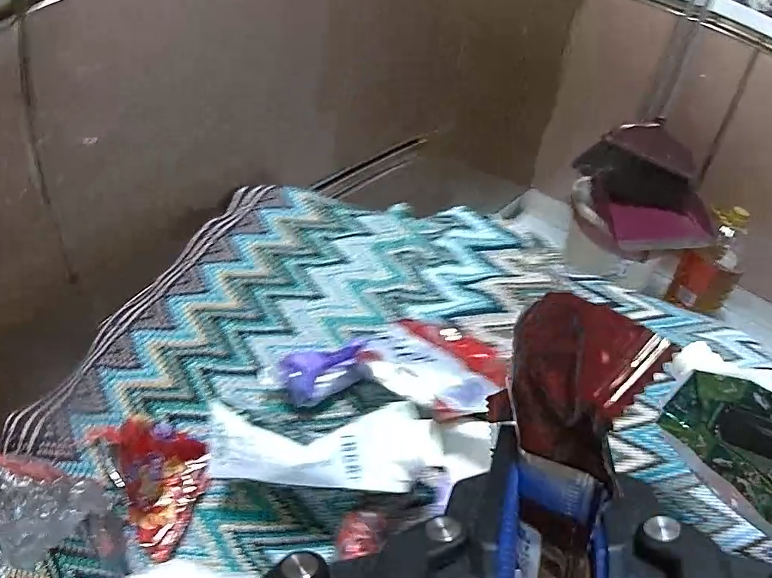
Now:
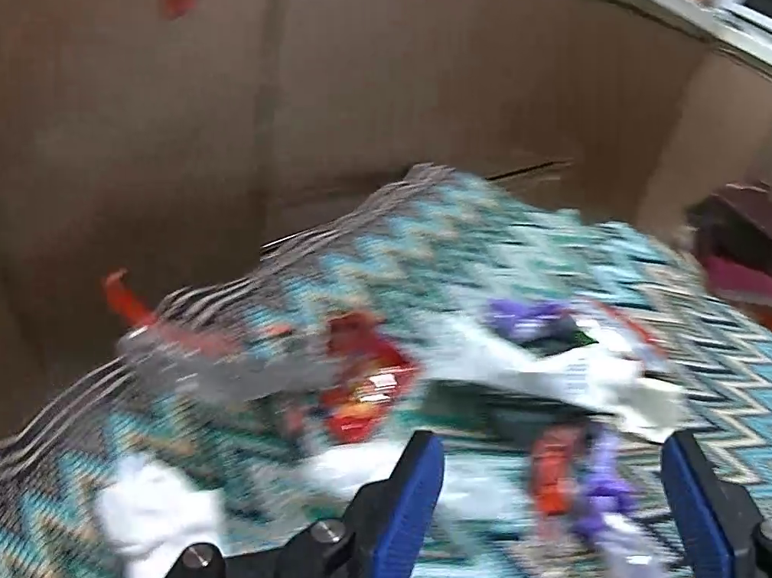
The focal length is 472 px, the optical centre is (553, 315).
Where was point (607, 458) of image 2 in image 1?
hidden
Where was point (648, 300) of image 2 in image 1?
[494, 299]
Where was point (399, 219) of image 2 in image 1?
[211, 264]
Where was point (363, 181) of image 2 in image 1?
[179, 227]
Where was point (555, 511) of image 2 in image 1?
out of view
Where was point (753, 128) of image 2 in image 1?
[644, 60]
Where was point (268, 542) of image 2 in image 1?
out of view
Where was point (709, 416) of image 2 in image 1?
hidden
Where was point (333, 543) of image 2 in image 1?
on the gripper
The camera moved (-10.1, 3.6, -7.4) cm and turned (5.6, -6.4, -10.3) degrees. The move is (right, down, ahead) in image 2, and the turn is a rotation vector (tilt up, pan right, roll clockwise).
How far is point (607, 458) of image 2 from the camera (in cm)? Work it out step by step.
Match in image 1: hidden, so can't triangulate
Depth ~ 29.3 cm
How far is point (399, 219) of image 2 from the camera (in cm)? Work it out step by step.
Match in image 1: (211, 264)
Lens distortion: too large to triangulate
Depth ~ 44.3 cm
